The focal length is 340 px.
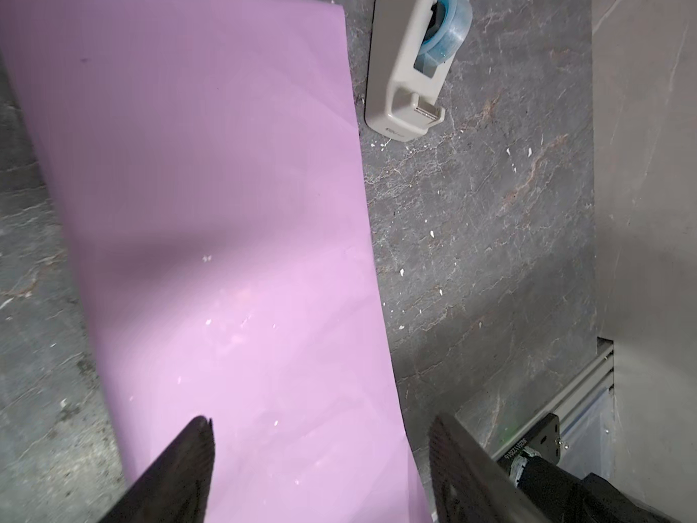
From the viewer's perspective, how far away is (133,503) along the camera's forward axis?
0.063 m

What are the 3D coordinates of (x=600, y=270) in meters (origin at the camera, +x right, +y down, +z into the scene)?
(0.429, 0.013, 0.623)

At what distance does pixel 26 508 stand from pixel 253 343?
0.148m

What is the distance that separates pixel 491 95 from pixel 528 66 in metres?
0.087

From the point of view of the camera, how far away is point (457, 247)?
0.361 m

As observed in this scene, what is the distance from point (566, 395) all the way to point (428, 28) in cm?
52.5

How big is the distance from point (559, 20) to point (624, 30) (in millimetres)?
155

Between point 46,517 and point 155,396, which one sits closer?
point 155,396

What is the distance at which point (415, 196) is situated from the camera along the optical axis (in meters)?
0.318

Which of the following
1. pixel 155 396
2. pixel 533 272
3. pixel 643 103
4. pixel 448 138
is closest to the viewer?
pixel 155 396

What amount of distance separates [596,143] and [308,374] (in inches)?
24.68

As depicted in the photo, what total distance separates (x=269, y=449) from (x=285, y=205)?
0.106 m

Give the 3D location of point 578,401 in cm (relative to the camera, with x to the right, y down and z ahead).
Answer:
(35.2, 20.1, 56.8)

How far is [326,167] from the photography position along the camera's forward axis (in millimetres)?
164

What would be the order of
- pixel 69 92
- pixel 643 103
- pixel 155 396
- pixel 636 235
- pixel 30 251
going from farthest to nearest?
pixel 636 235, pixel 643 103, pixel 30 251, pixel 155 396, pixel 69 92

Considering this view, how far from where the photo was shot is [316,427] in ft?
0.581

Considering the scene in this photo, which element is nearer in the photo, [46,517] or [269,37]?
[269,37]

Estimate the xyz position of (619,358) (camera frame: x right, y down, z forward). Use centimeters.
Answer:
(46.5, 15.6, 63.8)

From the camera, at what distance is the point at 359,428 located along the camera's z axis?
0.193 meters

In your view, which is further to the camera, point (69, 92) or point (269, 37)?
point (269, 37)

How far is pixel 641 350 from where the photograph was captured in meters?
0.610

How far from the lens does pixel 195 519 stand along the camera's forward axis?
0.084 m

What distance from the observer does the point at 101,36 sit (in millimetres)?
105
